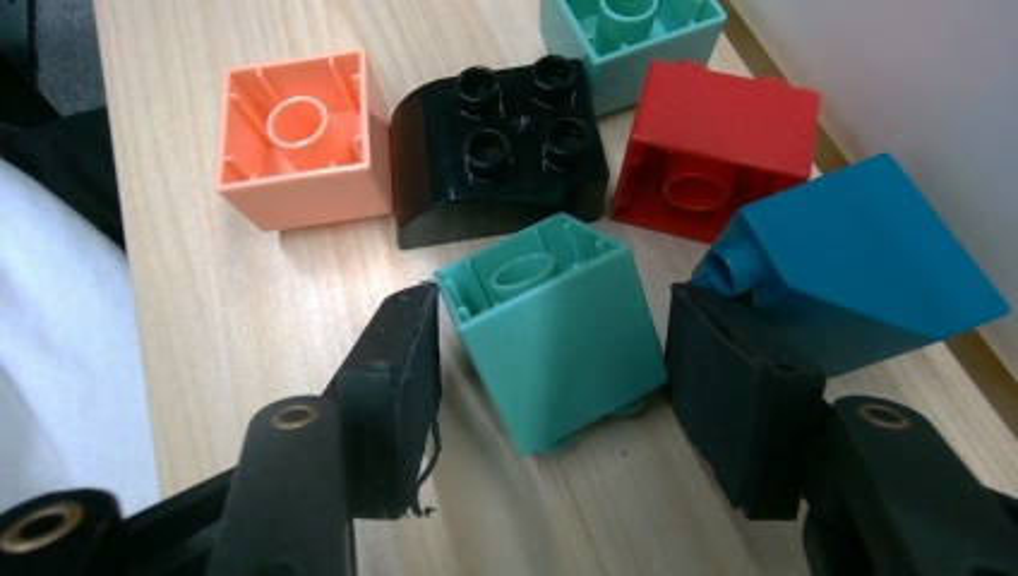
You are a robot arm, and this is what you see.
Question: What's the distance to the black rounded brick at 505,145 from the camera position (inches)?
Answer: 4.1

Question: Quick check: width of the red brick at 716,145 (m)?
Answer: 0.032

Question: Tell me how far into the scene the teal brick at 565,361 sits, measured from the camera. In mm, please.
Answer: 82

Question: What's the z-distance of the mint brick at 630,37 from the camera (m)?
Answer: 0.119

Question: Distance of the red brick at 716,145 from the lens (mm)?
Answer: 92

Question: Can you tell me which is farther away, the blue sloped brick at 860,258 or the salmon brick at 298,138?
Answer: salmon brick

